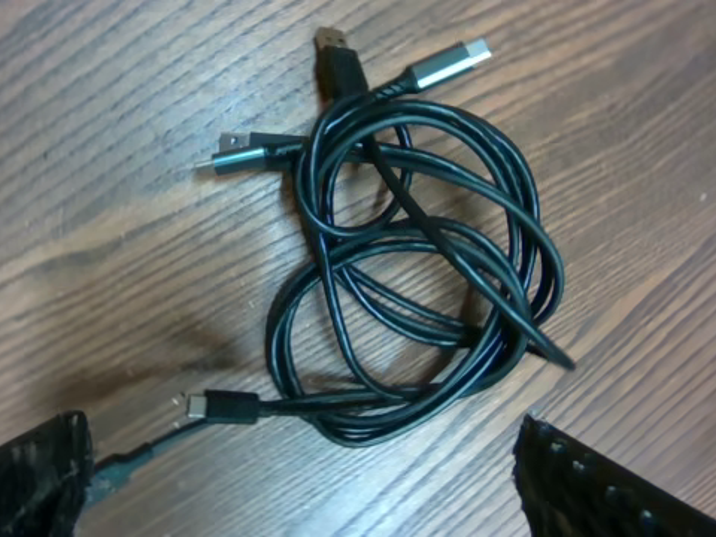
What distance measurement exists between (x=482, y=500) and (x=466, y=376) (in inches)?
3.19

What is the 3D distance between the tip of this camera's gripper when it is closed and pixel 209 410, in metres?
0.090

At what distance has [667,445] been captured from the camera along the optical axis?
282 millimetres

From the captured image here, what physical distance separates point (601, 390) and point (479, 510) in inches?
3.55

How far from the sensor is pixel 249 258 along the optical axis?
0.686 feet

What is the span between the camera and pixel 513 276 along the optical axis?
0.654 ft

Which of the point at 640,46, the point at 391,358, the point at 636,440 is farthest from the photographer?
the point at 636,440

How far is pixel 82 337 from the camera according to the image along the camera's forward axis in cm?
19.2

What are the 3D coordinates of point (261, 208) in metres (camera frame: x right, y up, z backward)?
(-0.042, 0.026, -0.209)

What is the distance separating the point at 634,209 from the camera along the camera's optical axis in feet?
0.864

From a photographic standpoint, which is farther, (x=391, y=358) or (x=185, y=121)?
(x=391, y=358)

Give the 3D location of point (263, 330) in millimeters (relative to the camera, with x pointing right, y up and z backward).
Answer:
(-43, -28, -214)

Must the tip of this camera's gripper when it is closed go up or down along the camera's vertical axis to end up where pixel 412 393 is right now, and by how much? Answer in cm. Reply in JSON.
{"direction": "down", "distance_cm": 2.3}

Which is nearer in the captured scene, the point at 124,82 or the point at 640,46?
the point at 124,82

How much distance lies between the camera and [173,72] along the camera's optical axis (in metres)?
0.194

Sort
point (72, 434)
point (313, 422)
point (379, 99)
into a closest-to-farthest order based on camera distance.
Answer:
point (72, 434) → point (379, 99) → point (313, 422)

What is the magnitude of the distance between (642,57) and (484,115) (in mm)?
93

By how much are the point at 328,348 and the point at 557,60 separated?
6.96 inches

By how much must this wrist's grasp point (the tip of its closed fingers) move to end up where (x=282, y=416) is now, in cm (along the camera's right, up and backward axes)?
(-2.5, -3.4, -12.5)

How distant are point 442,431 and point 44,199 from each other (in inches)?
8.19

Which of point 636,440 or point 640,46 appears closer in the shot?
point 640,46

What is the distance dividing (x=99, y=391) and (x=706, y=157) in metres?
0.323

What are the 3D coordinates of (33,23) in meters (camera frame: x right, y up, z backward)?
(-0.127, 0.097, -0.178)

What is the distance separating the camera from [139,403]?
20.1cm

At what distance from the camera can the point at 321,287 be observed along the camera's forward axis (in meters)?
0.221

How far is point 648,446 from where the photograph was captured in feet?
0.915

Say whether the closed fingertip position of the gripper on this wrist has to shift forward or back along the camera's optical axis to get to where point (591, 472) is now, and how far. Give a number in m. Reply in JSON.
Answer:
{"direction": "back", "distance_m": 0.019}
